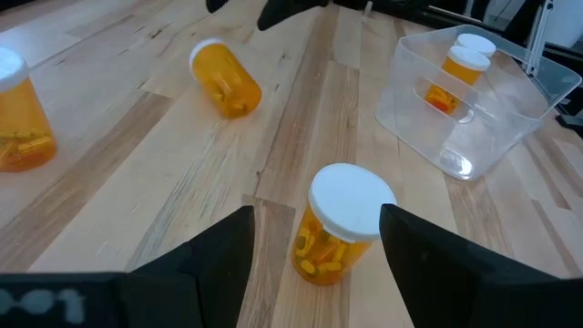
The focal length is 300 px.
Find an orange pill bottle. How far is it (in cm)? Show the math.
Position in the image: (27, 140)
Edges: (28, 68), (28, 169)
Span in the image = 169 - 68 = 101 px
Actual span ~ 6.7 cm
Distance = focal length * actual span / span in the image = 300 * 6.7 / 101 = 19.9 cm
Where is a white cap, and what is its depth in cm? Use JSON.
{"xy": [349, 191], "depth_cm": 15.5}
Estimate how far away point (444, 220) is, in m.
0.249
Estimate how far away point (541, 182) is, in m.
0.316
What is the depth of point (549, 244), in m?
0.255
